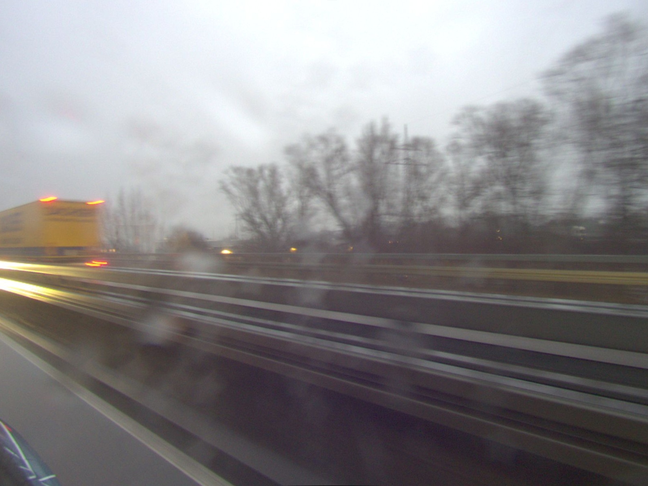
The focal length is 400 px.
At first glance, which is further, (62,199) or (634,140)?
(634,140)

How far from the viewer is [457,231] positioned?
20159 millimetres

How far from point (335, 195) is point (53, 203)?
2684cm

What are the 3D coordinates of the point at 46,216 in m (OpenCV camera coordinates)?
(-12.59, -1.18, 18.73)

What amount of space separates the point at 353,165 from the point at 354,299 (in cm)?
2846

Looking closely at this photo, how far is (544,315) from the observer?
1107cm

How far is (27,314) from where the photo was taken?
28.0ft

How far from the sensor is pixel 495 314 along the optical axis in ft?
39.3

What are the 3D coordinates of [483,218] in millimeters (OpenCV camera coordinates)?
(7651, -1143, 19157)

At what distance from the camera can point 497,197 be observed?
108 ft

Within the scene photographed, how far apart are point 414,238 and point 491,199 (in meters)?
17.2

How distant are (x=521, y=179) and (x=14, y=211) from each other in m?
35.8

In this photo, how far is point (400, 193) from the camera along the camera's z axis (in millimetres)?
37776

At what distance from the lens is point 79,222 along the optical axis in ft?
62.4

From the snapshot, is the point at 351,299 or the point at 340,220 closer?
the point at 351,299

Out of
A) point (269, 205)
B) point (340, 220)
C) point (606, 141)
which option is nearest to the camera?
point (606, 141)

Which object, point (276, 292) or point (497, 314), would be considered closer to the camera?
point (497, 314)

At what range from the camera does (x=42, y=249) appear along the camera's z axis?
18345 millimetres

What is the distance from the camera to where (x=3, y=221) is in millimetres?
25481

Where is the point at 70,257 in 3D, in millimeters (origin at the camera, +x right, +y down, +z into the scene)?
(-11580, 663, 18803)

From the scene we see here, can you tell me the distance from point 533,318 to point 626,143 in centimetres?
1627

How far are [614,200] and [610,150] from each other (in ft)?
9.32

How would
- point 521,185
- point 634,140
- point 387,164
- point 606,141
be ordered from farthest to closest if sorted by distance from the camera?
point 387,164
point 521,185
point 606,141
point 634,140
